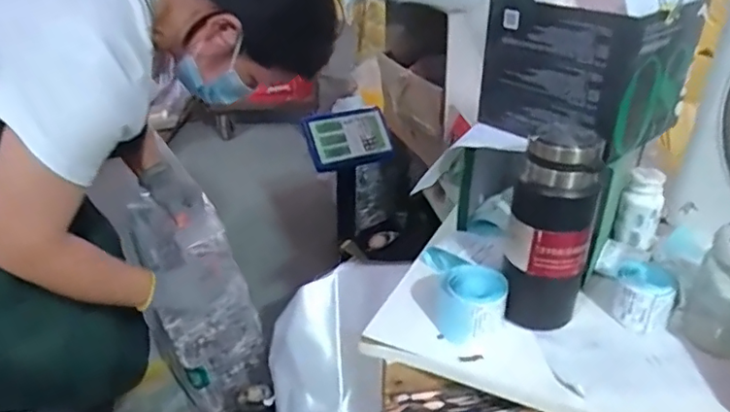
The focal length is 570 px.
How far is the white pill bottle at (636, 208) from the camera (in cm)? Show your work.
Edge pixels: (652, 167), (633, 247)
Physical size ~ 10.3 cm
Apparent size = sqrt((652 - 633)**2 + (247 - 167)**2) = 82 px
Depth = focal length * physical size / apparent size = 570 * 10.3 / 82 = 71.6 cm
